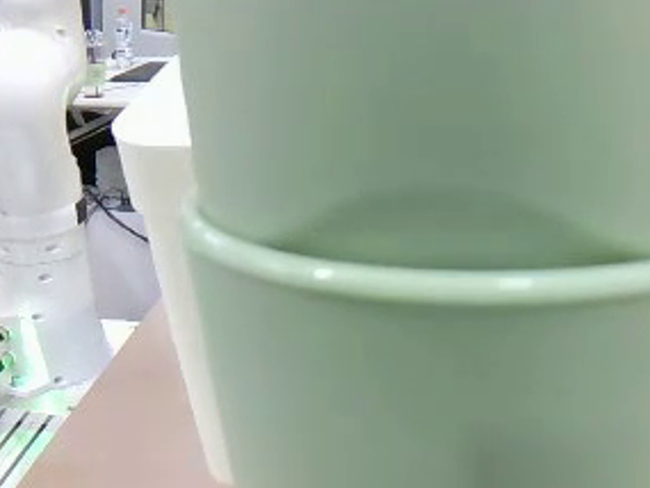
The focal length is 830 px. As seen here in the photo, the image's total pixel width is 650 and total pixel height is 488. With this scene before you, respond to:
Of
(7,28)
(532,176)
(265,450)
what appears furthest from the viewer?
(7,28)

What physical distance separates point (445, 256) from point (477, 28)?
19 mm

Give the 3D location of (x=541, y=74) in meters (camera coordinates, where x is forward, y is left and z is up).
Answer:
(0.062, -0.017, 0.013)

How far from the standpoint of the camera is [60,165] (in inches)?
33.69

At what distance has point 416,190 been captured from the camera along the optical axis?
6.8 centimetres

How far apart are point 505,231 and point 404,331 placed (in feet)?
0.040

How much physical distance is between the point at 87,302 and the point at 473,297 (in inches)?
35.68

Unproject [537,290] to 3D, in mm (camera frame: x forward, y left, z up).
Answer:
(66, -17, -4)

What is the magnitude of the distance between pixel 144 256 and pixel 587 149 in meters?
2.575

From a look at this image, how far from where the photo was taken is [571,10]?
0.197 ft

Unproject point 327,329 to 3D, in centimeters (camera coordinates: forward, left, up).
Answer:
(7.3, 0.0, -0.8)

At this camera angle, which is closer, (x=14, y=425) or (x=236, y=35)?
(x=236, y=35)

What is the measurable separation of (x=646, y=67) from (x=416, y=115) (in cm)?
1.9

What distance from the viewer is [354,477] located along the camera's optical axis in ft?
0.260

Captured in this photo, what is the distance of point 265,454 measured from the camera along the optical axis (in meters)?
0.087

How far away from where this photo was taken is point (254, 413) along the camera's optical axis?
0.281 ft

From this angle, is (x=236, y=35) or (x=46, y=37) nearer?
(x=236, y=35)

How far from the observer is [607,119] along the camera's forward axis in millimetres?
63

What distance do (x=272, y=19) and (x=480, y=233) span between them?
0.025 metres

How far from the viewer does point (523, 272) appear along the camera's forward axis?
68mm

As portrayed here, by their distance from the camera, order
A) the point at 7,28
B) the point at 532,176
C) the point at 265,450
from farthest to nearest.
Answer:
the point at 7,28
the point at 265,450
the point at 532,176

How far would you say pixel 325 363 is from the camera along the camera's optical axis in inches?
2.96
